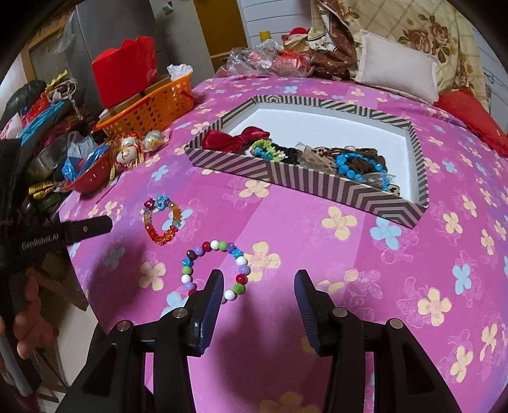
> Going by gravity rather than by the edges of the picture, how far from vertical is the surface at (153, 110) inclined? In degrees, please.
8°
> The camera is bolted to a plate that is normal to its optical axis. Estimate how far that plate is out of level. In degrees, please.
43°
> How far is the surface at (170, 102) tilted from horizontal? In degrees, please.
82°
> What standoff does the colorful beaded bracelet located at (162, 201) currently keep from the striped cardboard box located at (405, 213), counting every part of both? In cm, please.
7 centimeters
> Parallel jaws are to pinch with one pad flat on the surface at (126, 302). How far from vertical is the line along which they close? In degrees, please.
0°
